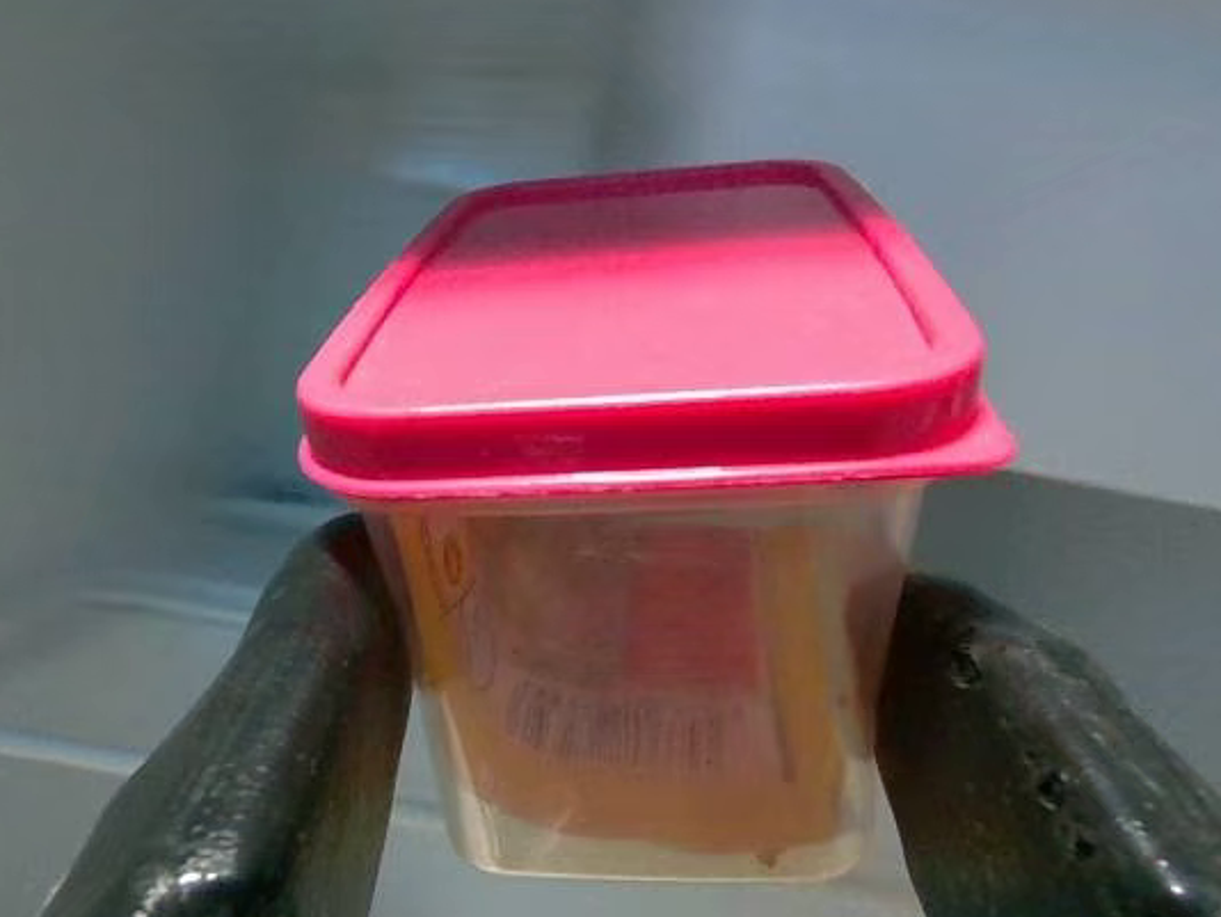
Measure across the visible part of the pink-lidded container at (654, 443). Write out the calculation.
Real size ≈ 10.0 cm
Endpoints: (632, 175), (692, 877)
Size in the image = √((692 - 632)² + (877 - 175)²) = 705 px
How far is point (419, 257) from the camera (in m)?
0.117
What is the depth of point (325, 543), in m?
0.091
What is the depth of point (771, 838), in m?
0.108
